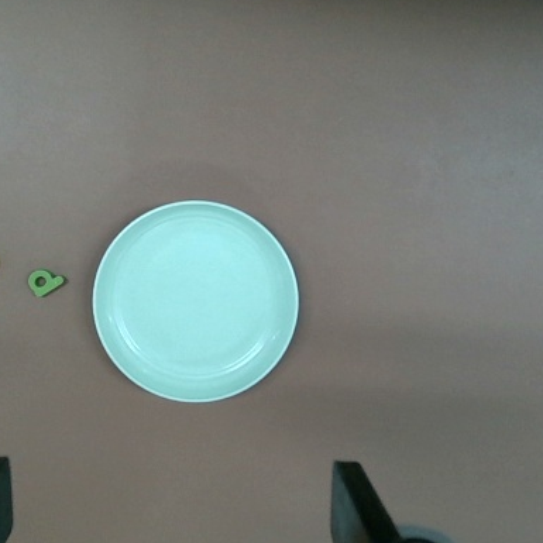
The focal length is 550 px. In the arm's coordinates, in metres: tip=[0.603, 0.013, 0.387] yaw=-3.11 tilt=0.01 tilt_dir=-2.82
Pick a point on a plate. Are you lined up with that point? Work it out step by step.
Plate: at (195, 289)
Where the gripper would land: (194, 290)
Gap right in the picture: about 0.001 m
Gap up in the picture: about 0.001 m
Picture right, in the arm's axes = (cos(yaw), sin(yaw)) = (cos(-3.11), sin(-3.11)) = (-1.000, -0.032)
Picture up, in the arm's axes = (-sin(yaw), cos(yaw)) = (0.032, -1.000)
Move = gap right * picture right + gap up * picture up = 0.001 * (-1.000, -0.032) + 0.001 * (0.032, -1.000) = (-0.001, -0.001) m
Goal = tip + move = (0.603, 0.013) + (-0.001, -0.001) = (0.602, 0.012) m
Length of the move = sqrt((-0.001)^2 + (-0.001)^2) = 0.001 m
Lined up (within 0.02 m)? 0.001 < 0.02, so yes
